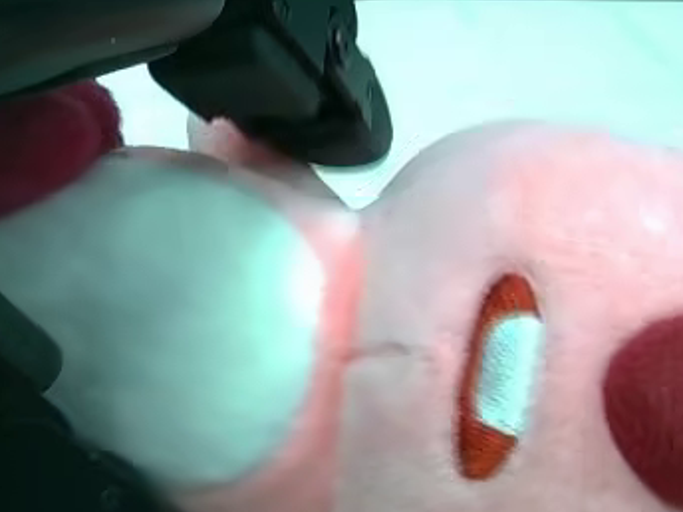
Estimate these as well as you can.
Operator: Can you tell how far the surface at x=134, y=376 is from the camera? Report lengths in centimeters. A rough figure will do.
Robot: Its depth is about 10cm.
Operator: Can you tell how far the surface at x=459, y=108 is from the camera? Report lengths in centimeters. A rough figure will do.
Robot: Its depth is about 40cm.
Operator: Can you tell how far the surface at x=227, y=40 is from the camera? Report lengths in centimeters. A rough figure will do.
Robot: Its depth is about 12cm.
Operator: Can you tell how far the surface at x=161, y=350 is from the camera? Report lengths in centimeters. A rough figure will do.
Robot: Its depth is about 10cm.
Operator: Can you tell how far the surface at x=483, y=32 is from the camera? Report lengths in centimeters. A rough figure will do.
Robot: Its depth is about 47cm.
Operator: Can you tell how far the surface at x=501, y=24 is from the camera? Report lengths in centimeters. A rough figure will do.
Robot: Its depth is about 48cm.
